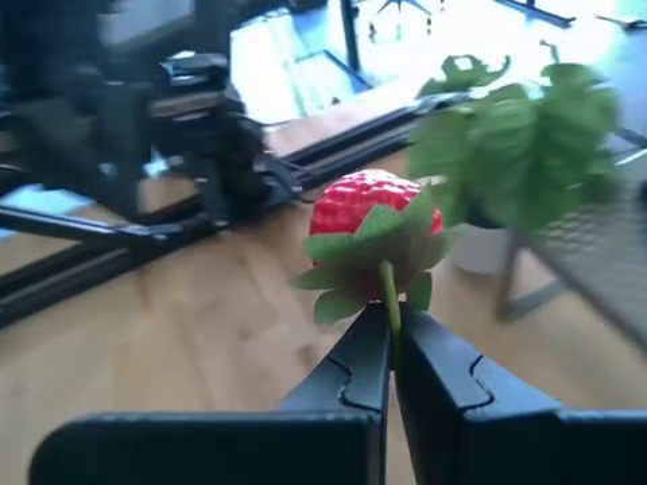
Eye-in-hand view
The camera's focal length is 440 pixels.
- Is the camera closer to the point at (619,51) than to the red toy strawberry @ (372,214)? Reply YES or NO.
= NO.
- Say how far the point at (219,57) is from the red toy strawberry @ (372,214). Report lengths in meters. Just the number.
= 0.247
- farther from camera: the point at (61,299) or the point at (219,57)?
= point at (61,299)
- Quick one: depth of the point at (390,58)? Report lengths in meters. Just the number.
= 2.699
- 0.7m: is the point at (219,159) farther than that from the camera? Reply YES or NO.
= NO.
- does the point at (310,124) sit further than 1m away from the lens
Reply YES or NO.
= NO.
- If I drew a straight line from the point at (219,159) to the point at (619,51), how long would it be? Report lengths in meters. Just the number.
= 2.666
